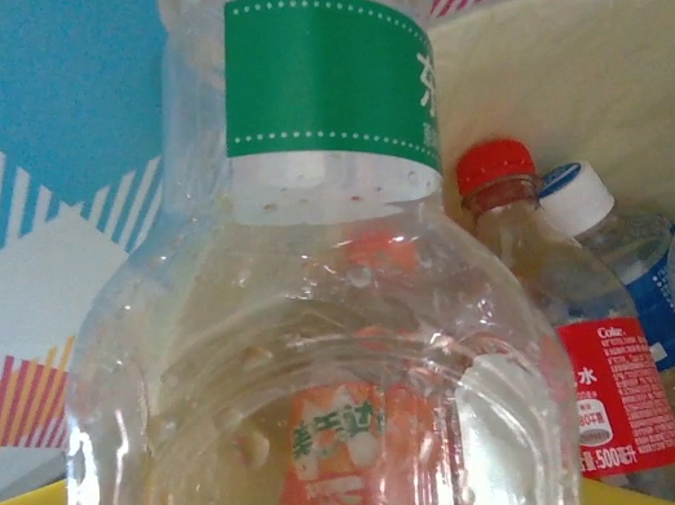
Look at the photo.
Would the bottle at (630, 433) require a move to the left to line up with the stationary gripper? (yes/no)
yes

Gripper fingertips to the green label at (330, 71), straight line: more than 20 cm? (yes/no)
no

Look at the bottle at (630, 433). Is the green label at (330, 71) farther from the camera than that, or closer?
closer

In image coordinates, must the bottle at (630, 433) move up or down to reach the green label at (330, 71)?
up

